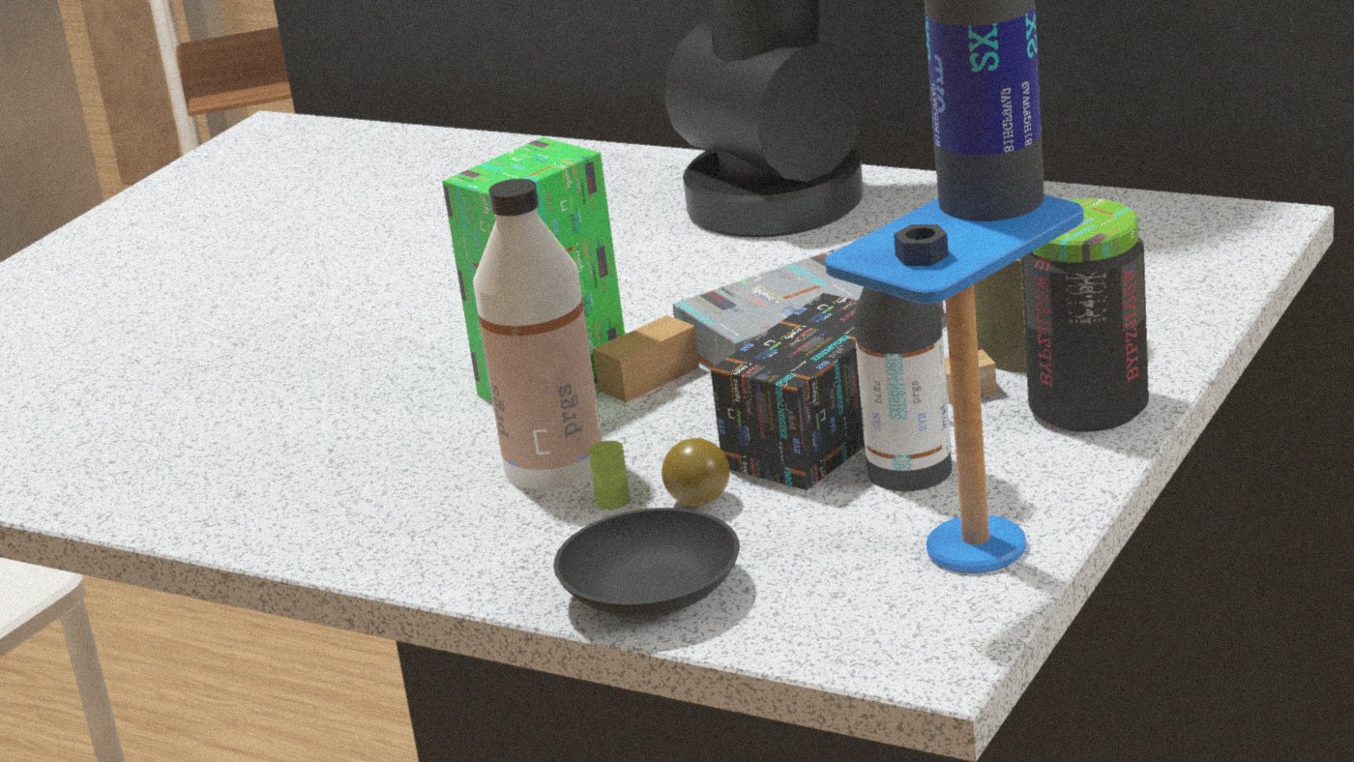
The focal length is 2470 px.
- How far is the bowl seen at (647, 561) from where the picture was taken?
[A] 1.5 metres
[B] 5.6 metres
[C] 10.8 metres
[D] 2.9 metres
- A
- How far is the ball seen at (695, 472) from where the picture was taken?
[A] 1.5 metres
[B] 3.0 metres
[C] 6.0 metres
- A
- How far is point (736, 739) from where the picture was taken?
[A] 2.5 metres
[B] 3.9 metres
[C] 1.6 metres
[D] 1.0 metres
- A
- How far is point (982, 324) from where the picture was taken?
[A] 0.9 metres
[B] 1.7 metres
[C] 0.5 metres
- B
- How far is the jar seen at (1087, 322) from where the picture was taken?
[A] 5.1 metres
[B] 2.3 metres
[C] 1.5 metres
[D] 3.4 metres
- C
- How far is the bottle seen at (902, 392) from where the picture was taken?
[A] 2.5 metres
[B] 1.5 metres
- B
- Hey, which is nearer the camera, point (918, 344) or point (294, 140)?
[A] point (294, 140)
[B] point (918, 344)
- B
